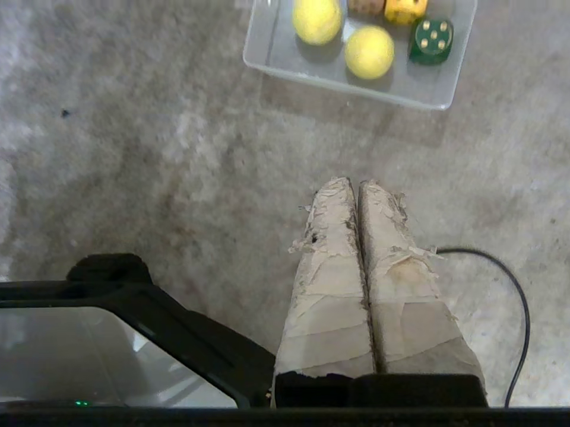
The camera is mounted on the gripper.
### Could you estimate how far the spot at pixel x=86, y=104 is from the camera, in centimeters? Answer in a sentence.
The range from the camera to the spot at pixel x=86, y=104 is 59.9 cm.

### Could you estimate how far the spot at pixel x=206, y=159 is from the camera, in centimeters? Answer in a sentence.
The range from the camera to the spot at pixel x=206, y=159 is 58.0 cm.

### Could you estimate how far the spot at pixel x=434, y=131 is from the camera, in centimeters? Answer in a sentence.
The range from the camera to the spot at pixel x=434, y=131 is 52.5 cm.

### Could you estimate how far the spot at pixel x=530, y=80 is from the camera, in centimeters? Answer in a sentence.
The range from the camera to the spot at pixel x=530, y=80 is 49.9 cm.

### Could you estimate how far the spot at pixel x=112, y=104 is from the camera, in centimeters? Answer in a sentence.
The range from the camera to the spot at pixel x=112, y=104 is 59.3 cm.

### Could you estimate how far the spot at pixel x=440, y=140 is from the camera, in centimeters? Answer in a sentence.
The range from the camera to the spot at pixel x=440, y=140 is 52.5 cm.

